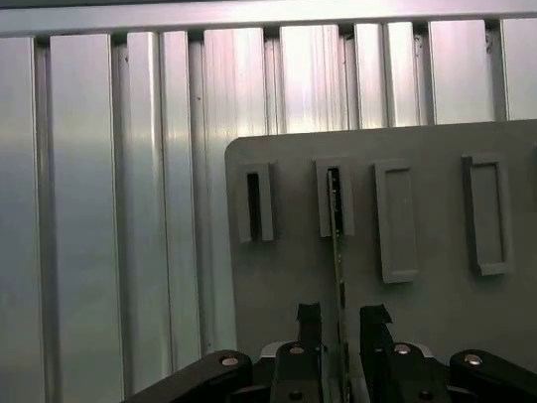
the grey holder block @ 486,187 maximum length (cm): 6
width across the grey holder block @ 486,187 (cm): 2
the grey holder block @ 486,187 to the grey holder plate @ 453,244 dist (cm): 3
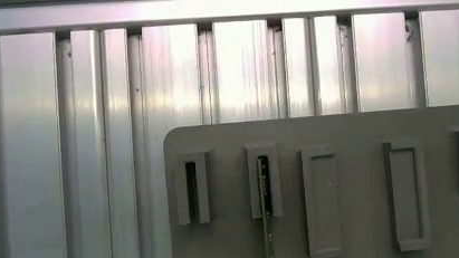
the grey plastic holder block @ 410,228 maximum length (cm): 6
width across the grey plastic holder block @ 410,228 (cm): 2
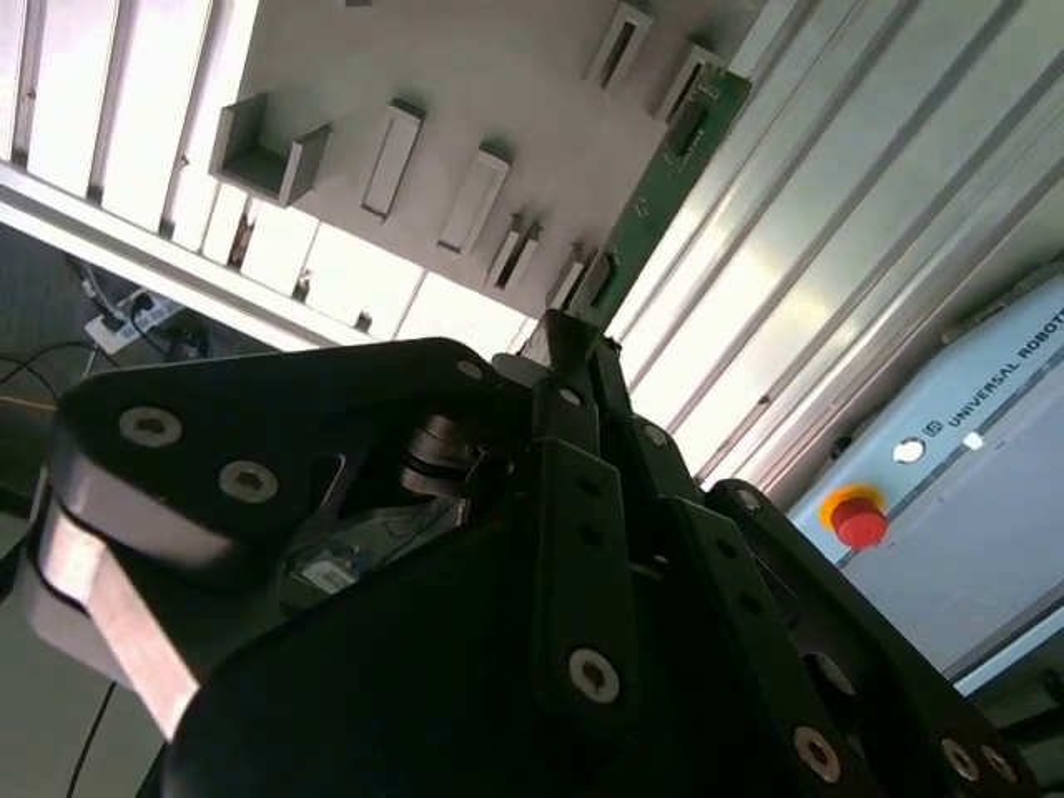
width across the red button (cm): 3
